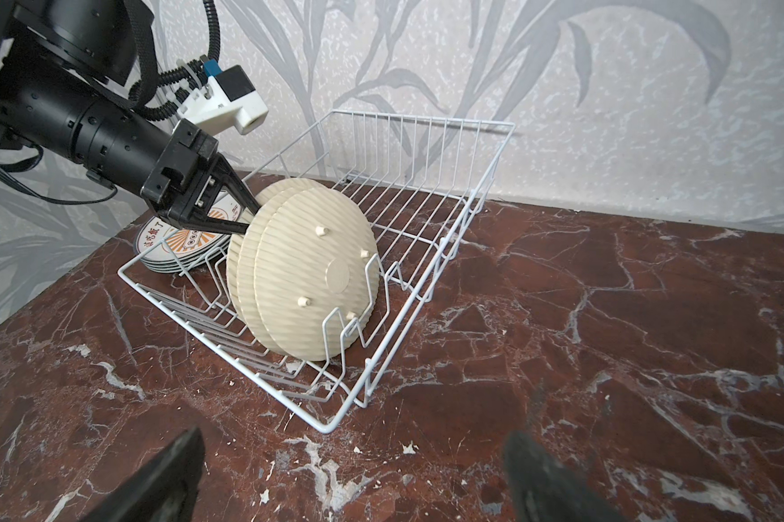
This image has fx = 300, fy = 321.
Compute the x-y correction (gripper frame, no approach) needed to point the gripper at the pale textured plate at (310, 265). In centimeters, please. The gripper should go 4.0 centimeters to the left and 3.7 centimeters down.
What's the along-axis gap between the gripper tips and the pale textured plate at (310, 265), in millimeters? Around 197 millimeters forward.
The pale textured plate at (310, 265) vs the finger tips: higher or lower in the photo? In the photo, the pale textured plate at (310, 265) appears higher than the finger tips.
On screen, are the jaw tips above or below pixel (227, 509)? The jaw tips appear above pixel (227, 509) in the camera image.
